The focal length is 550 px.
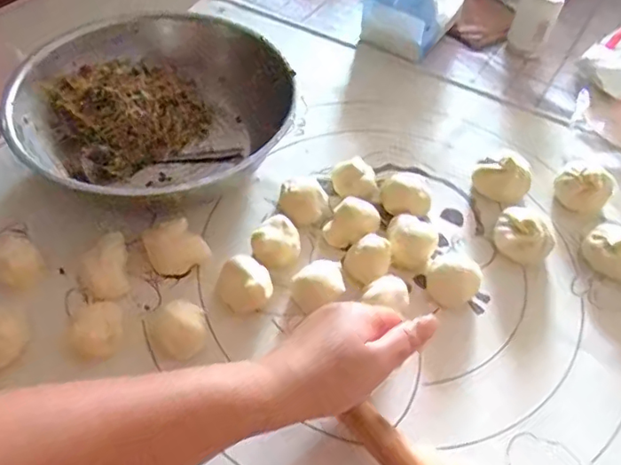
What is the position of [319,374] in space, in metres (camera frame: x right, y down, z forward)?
(0.006, 0.084, 0.328)

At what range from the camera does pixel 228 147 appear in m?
0.593

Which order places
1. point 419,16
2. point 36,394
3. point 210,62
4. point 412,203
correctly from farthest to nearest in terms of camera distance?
point 419,16
point 210,62
point 412,203
point 36,394

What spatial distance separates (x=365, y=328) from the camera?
354 mm

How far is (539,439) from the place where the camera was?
0.417m

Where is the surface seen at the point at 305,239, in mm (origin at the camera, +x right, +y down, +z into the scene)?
(-5, 6, 526)

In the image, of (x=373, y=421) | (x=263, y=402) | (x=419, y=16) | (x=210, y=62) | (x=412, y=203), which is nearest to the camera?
(x=263, y=402)

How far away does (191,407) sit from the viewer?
0.299 metres

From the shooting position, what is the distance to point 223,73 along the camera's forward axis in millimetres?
602

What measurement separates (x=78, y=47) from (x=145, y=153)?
0.133 m

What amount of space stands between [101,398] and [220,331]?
0.185 m

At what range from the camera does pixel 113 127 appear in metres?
0.560

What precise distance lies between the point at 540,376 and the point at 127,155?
17.14 inches

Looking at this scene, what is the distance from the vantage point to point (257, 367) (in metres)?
0.326

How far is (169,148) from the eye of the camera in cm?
57.4

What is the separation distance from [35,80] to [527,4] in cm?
57.7

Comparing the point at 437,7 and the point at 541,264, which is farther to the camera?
the point at 437,7

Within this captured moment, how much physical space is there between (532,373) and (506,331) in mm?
40

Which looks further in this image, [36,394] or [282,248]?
[282,248]

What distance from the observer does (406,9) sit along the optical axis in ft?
2.211

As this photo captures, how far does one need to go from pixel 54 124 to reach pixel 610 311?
1.800 ft

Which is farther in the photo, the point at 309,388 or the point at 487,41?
the point at 487,41

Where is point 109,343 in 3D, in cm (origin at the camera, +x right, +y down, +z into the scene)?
(-15.6, 8.6, 42.8)
